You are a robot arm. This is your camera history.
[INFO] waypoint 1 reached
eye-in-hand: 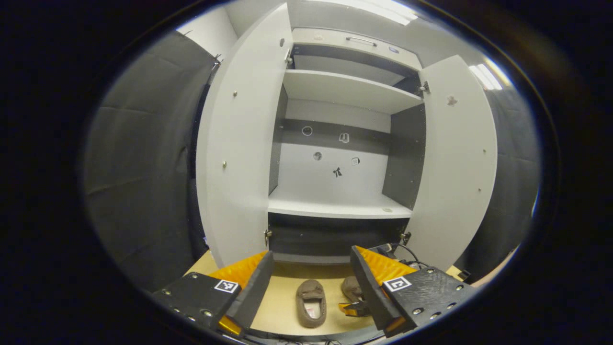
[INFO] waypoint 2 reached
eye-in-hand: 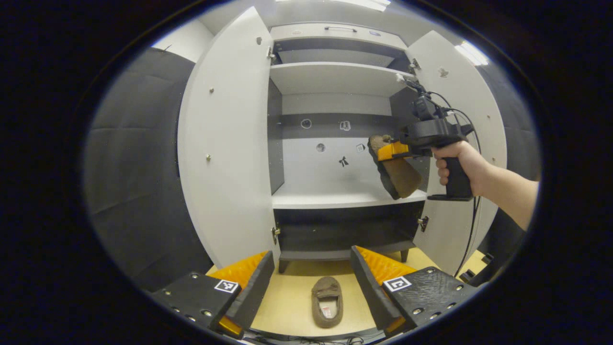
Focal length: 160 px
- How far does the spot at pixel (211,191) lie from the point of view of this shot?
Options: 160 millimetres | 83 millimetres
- 160 millimetres
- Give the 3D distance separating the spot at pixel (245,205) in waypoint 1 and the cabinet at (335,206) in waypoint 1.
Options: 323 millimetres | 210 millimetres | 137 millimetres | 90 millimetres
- 323 millimetres
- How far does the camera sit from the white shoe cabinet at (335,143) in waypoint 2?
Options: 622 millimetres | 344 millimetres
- 622 millimetres
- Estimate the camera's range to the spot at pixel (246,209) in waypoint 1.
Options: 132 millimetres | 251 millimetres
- 251 millimetres
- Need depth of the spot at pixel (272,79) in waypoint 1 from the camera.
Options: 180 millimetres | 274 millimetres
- 274 millimetres
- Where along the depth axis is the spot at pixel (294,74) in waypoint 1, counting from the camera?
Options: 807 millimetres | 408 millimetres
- 408 millimetres
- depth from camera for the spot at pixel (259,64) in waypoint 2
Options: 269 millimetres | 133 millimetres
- 269 millimetres
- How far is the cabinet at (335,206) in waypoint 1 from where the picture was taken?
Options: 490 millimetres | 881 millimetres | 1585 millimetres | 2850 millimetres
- 490 millimetres
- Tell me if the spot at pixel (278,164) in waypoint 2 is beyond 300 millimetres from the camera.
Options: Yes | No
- Yes
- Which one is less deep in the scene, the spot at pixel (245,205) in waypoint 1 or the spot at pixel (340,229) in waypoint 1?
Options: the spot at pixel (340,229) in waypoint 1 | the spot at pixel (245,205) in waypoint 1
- the spot at pixel (245,205) in waypoint 1
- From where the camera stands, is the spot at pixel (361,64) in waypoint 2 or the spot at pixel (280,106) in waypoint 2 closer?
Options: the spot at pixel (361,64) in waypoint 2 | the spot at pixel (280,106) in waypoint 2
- the spot at pixel (361,64) in waypoint 2
